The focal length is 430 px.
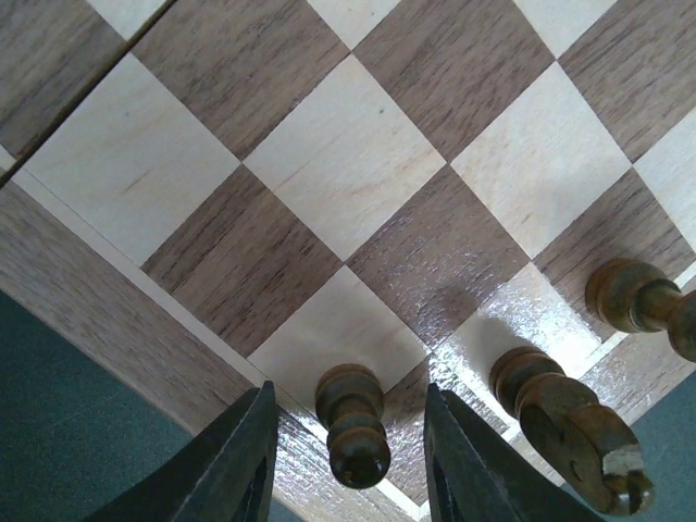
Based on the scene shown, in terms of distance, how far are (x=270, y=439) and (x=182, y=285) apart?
1.52 inches

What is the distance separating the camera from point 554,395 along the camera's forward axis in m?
0.08

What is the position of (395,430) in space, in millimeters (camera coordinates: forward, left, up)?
(103, -11, -40)

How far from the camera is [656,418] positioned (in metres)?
0.14

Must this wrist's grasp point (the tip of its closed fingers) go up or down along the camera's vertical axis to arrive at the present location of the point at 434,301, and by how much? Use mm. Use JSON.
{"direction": "up", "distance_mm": 24}

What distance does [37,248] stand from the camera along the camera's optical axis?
0.09 m

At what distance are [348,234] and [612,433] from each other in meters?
0.06

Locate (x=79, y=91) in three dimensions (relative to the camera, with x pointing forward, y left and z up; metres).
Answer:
(0.080, 0.051, 0.032)

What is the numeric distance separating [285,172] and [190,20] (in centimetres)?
3.3

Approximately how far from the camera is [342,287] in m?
0.09

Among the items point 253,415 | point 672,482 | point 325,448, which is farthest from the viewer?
point 672,482

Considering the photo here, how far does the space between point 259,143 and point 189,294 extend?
3.5cm

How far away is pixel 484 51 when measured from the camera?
86 mm

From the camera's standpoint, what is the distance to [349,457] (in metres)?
0.07

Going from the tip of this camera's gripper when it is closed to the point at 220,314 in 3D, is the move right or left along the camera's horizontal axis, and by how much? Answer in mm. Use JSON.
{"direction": "left", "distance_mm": 28}

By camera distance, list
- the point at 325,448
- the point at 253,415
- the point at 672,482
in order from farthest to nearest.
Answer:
the point at 672,482 → the point at 325,448 → the point at 253,415

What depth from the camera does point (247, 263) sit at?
9.0 centimetres

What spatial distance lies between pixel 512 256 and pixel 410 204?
0.03 meters

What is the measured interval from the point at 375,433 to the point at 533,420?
0.03 metres

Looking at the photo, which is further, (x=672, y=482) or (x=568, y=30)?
(x=672, y=482)

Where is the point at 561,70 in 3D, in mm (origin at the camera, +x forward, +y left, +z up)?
(88, -44, 40)

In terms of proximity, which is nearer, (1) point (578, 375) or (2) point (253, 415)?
(2) point (253, 415)

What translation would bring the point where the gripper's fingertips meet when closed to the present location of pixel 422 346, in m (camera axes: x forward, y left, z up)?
(0.003, -0.016, 0.014)

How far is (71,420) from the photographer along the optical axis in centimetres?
12.0

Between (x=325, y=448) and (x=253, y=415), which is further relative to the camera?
(x=325, y=448)

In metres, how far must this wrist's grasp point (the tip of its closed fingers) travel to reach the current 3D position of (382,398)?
0.007

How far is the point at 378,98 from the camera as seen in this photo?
0.09m
